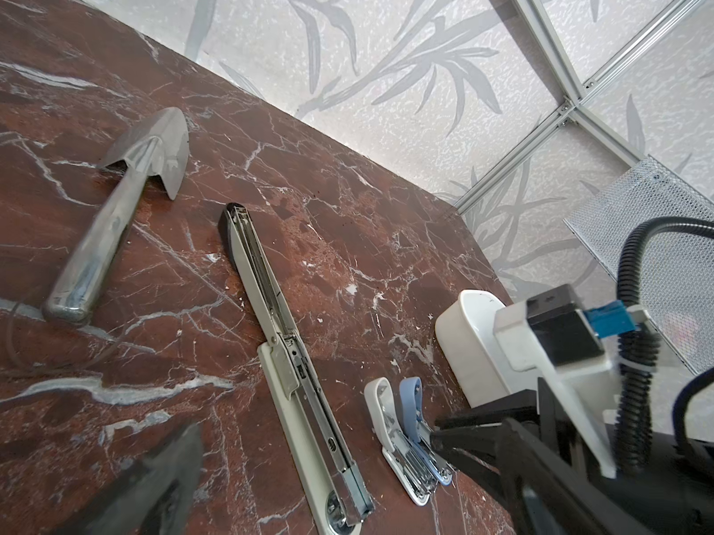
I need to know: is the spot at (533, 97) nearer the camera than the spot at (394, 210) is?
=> no
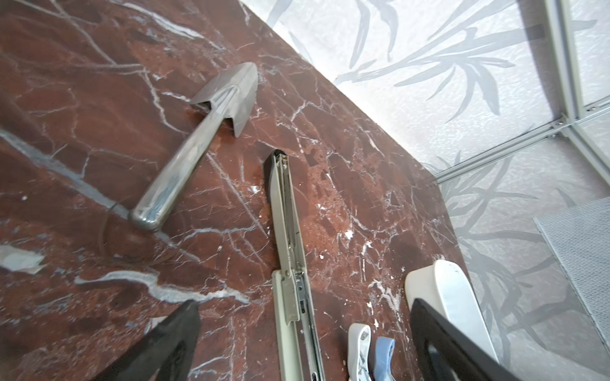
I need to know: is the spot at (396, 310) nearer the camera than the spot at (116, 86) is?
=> no
